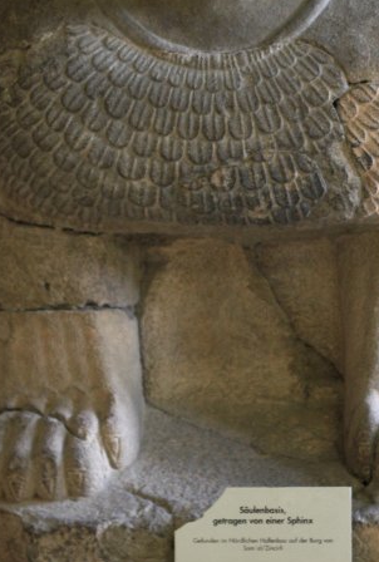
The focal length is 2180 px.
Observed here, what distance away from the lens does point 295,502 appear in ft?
8.52

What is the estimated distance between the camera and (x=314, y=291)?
2.82 meters

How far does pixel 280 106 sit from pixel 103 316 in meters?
0.39

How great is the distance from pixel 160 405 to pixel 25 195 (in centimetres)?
41

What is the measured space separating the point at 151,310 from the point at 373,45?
20.6 inches

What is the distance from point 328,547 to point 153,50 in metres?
0.62

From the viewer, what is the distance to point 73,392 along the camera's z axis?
108 inches

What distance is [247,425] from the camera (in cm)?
286

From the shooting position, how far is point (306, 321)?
2855 mm

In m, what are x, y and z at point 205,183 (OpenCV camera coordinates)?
(0.02, -0.11, 2.53)

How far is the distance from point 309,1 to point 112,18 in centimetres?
24

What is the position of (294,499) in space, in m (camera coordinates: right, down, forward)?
(0.12, 0.26, 2.60)

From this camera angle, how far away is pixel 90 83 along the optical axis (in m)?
2.56

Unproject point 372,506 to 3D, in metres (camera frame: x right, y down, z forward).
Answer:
(0.22, 0.27, 2.64)

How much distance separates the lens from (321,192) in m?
2.54

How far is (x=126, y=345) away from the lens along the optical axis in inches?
109

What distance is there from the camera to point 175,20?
258 centimetres

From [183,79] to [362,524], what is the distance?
0.57m
